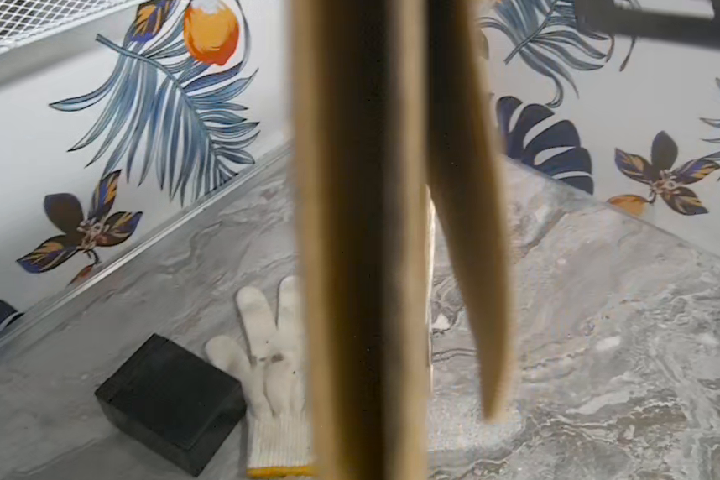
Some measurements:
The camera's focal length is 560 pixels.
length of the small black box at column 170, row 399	111 mm
